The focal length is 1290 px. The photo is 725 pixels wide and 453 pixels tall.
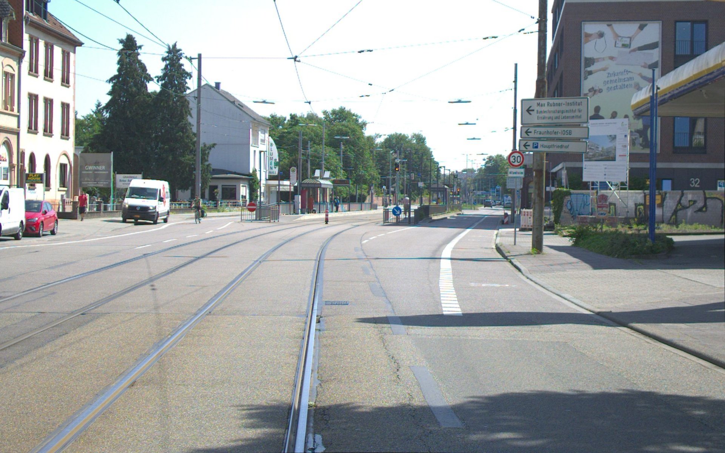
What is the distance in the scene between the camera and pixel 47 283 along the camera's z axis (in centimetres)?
2148

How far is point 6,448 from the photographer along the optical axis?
7.53m

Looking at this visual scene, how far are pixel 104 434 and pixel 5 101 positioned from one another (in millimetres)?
63024

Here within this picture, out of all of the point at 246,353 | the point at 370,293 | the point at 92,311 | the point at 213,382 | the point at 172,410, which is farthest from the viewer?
the point at 370,293

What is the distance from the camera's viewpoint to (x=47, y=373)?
35.3 ft

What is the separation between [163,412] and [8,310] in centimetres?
835

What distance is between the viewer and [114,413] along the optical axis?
888cm

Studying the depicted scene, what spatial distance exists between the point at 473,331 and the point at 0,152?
186ft

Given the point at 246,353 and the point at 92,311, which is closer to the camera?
the point at 246,353

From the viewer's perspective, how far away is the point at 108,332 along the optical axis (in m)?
14.0

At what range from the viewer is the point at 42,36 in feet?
245

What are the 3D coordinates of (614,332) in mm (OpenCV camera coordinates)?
(3011, 1304, 15305)

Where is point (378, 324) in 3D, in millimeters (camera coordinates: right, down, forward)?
(225, 1219, 15396)

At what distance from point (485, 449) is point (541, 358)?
504 cm

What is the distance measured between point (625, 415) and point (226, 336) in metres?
5.83

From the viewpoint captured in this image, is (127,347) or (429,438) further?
(127,347)

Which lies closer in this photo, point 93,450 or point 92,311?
point 93,450

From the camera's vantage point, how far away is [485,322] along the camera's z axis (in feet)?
52.8

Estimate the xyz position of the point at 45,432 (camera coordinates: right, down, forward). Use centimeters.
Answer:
(-199, 132, 818)

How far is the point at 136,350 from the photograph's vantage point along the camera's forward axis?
12558 millimetres

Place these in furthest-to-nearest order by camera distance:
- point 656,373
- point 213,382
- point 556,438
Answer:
point 656,373
point 213,382
point 556,438

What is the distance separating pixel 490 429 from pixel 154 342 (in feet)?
18.2

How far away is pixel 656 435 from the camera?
840 cm
